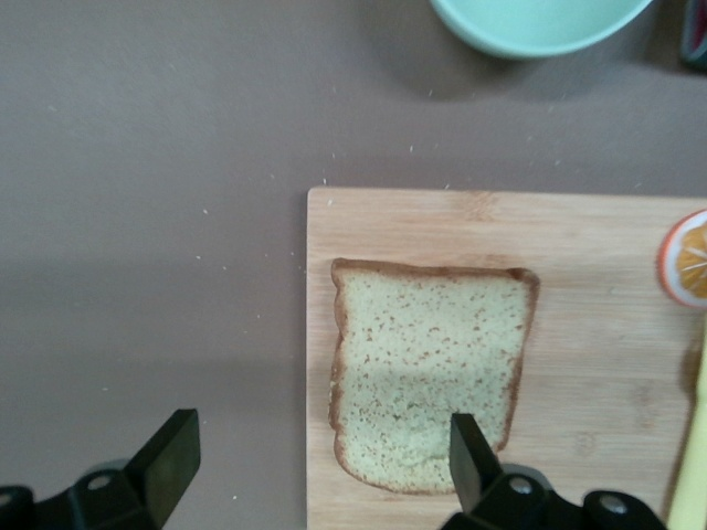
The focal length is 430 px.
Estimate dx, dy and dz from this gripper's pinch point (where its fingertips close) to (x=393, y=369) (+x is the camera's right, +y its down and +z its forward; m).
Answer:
(0.034, 0.004, 0.102)

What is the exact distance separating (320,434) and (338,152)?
0.592ft

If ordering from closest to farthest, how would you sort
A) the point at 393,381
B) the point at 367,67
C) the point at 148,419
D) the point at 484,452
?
1. the point at 484,452
2. the point at 367,67
3. the point at 393,381
4. the point at 148,419

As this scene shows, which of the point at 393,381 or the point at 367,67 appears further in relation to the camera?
the point at 393,381

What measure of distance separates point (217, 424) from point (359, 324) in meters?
0.126

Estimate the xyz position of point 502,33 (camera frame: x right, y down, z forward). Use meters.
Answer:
(0.076, -0.122, 0.221)

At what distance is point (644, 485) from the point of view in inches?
10.89

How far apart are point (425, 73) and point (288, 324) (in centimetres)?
17.3

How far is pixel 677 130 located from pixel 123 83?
0.327 metres

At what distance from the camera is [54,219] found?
267 mm

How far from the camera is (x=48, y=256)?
272 mm

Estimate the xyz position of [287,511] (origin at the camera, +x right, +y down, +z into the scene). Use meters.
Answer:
(-0.049, 0.175, 0.302)

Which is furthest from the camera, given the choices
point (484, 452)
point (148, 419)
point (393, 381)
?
point (148, 419)

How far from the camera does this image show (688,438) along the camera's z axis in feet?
0.879

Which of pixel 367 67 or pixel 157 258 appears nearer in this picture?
pixel 367 67

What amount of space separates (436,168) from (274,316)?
0.137 m

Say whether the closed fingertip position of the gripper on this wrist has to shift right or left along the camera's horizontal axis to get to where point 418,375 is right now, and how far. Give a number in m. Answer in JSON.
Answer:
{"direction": "right", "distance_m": 0.049}

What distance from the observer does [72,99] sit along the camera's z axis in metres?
0.253

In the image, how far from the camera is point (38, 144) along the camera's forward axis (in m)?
0.259

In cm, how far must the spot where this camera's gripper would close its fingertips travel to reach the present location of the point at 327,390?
11.7

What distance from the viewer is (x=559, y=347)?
10.25 inches

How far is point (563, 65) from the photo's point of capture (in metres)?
0.242

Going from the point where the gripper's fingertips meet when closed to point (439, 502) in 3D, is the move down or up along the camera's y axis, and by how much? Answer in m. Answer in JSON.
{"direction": "down", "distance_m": 0.099}

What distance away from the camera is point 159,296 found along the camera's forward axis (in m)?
0.275

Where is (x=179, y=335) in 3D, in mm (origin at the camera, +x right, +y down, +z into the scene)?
(-116, 45, 279)

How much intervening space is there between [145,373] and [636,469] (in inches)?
12.95
